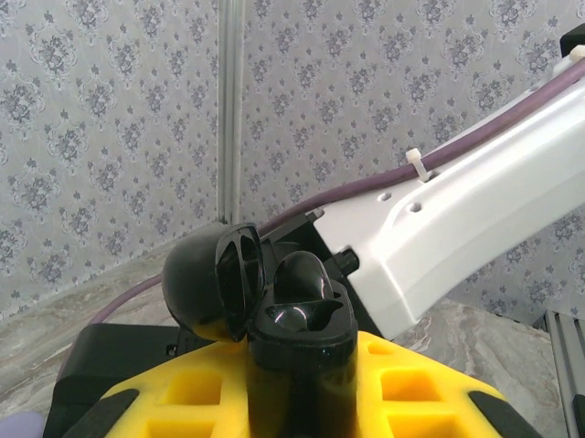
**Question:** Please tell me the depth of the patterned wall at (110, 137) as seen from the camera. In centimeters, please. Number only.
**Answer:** 61.7

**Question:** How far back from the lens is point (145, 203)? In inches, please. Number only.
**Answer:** 28.4

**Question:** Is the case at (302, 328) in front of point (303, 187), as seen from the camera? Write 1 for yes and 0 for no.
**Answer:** 1

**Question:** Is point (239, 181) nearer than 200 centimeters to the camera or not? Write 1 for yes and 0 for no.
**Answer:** 1

